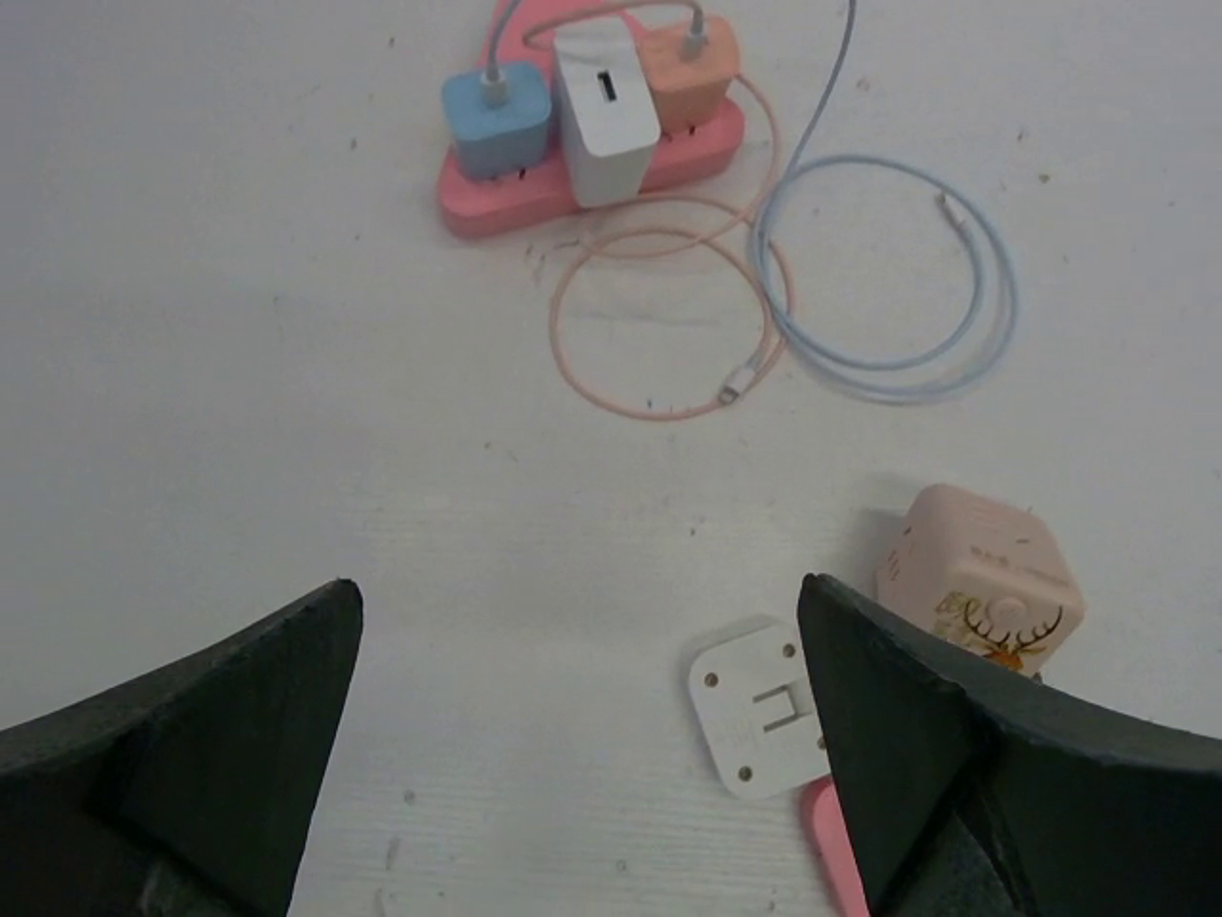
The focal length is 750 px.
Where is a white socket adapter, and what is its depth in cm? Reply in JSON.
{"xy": [749, 682], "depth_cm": 31.0}
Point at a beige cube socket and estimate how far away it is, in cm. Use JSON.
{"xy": [978, 574], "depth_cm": 26.6}
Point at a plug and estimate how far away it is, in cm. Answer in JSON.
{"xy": [690, 67], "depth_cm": 30.6}
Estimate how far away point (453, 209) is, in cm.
33.4
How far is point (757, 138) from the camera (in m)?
0.39
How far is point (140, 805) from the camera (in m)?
0.08
